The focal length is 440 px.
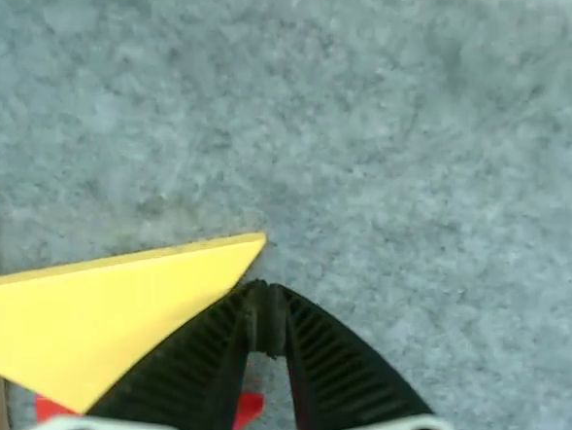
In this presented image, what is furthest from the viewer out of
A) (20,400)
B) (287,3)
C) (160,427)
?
(20,400)

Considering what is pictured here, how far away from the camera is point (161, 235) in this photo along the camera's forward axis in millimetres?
121

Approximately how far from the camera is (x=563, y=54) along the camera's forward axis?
0.102 m

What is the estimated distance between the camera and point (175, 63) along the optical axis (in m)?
0.106

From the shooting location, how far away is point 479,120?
108mm

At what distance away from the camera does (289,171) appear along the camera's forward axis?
11.4cm

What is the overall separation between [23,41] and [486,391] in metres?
0.160

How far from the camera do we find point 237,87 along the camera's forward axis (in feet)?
0.353

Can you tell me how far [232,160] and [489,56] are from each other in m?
0.067

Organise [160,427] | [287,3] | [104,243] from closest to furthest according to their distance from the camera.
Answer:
[160,427], [287,3], [104,243]

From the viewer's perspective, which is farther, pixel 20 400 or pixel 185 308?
pixel 20 400

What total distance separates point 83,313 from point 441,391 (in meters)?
0.107

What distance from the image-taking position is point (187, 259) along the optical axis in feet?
0.378

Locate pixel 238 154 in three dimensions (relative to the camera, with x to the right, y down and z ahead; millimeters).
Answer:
(-12, -16, 113)

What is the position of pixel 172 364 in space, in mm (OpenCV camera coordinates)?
(-23, 30, 90)

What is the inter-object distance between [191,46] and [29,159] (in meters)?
0.052

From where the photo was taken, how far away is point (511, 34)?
102mm

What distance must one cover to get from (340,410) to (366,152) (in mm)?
61

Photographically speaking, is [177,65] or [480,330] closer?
[177,65]

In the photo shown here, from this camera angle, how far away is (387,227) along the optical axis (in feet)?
0.387

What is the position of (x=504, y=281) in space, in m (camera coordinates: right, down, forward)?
(0.061, 0.019, 0.122)

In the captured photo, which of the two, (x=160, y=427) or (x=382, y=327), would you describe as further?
(x=382, y=327)
